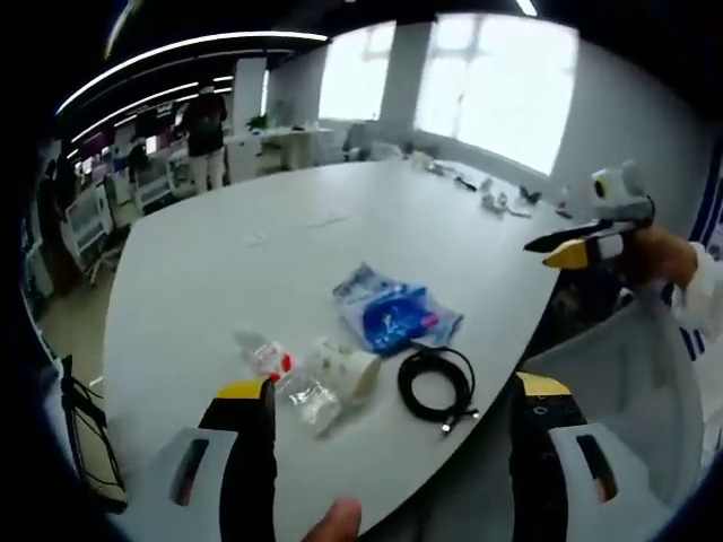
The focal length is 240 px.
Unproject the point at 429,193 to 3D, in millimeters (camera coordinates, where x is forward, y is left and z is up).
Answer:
(989, -197, 373)

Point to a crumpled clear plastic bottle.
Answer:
(278, 372)

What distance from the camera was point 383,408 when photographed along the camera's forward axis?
0.286m

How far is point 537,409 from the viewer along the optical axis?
0.234 feet

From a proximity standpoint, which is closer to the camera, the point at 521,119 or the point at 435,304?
the point at 435,304

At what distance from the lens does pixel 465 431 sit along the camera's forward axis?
10.44 inches

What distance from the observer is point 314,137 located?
2.874 metres

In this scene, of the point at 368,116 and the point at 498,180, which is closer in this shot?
the point at 498,180

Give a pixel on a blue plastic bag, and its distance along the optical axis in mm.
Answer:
(390, 314), 380 mm

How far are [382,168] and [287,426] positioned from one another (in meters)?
1.282

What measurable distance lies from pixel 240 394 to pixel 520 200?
1.575 m

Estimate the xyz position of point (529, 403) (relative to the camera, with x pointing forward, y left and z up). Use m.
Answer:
(0.076, -0.059, -0.051)

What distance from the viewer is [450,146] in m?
2.356

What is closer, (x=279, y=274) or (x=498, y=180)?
(x=279, y=274)

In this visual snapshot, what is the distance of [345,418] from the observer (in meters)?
0.267

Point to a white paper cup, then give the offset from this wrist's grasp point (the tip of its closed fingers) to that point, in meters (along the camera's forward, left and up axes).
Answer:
[349, 370], offset (0.136, 0.038, -0.055)

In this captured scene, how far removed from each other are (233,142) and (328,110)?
6.817 ft

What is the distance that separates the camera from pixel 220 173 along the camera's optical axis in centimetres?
210.5

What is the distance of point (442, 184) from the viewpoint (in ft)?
3.766

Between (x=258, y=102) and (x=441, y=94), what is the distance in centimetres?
425.8

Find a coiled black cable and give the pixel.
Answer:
(438, 385)
